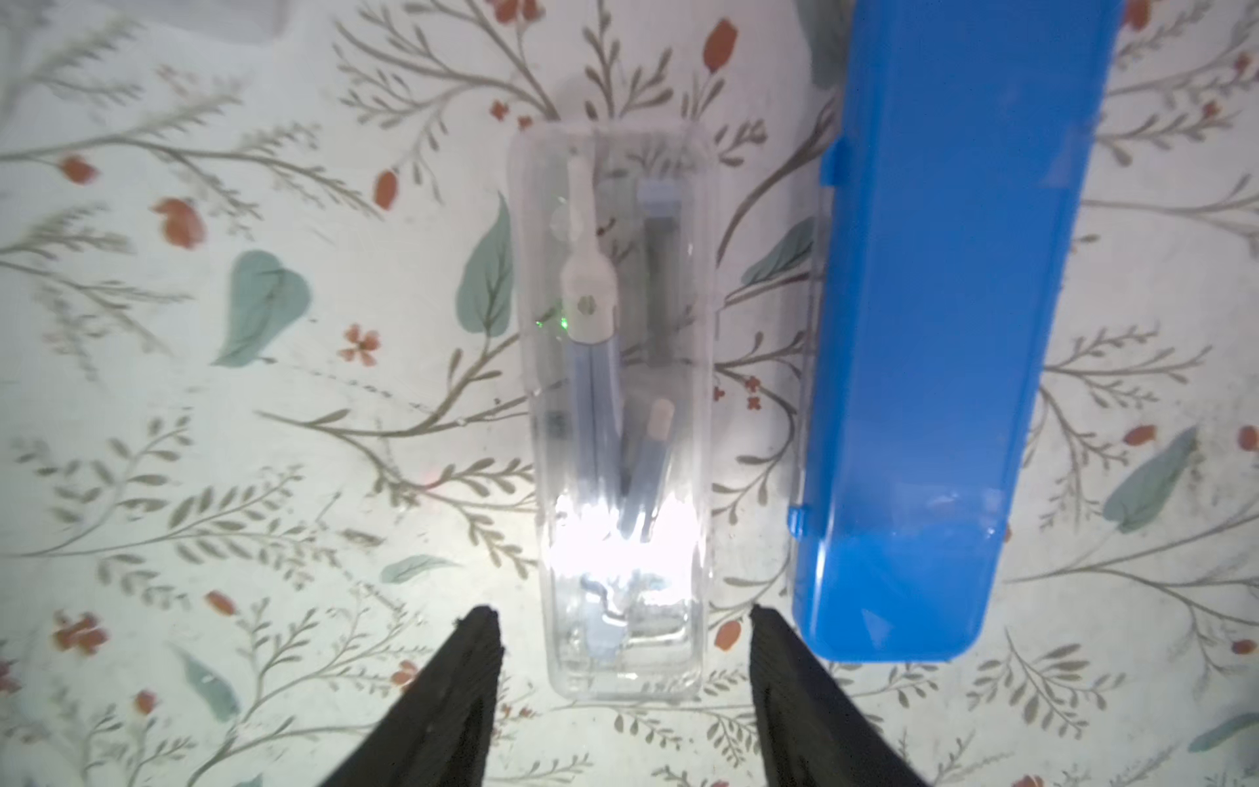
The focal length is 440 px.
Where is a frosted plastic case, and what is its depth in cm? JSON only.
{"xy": [610, 187], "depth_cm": 10.8}
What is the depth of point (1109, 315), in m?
0.119
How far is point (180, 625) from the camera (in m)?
0.139
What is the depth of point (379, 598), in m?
0.137
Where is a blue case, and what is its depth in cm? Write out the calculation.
Pixel: (955, 162)
Edges: (822, 297), (1045, 344)
Size in the image = sqrt((1045 - 822)^2 + (344 - 297)^2) = 228 px
Real size ≈ 5.3 cm
Depth = focal length * real size / size in the image = 440 * 5.3 / 228 = 10.2 cm
